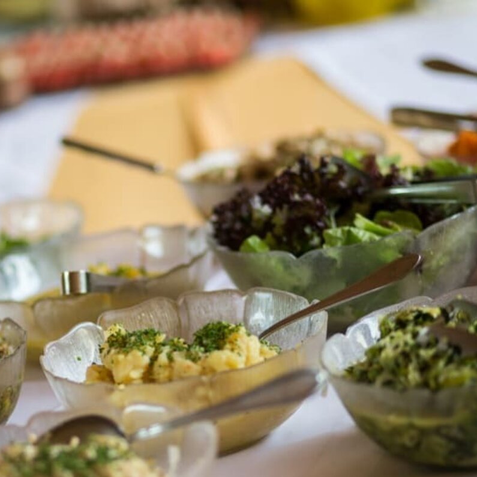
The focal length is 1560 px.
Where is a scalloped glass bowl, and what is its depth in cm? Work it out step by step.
Position in the image: (194, 388)
Edges: (43, 366), (321, 347)
Span in the image = sqrt((321 - 43)^2 + (366 - 347)^2) = 279 px
Actual span: about 19.0 cm
Distance = focal length * actual span / span in the image = 1560 * 19.0 / 279 = 106.2 cm
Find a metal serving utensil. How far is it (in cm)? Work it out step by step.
Position in the image: (220, 410)
Edges: (49, 440), (324, 382)
Span in the image = sqrt((324 - 49)^2 + (440 - 382)^2) = 281 px
Actual span: about 16.7 cm
Distance = focal length * actual span / span in the image = 1560 * 16.7 / 281 = 92.7 cm
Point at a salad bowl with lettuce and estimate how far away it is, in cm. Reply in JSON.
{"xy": [350, 231], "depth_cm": 114.9}
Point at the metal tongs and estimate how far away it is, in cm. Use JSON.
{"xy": [429, 188], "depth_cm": 117.7}
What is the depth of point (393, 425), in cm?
93.6
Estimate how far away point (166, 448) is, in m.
0.940
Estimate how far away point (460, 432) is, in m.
0.920
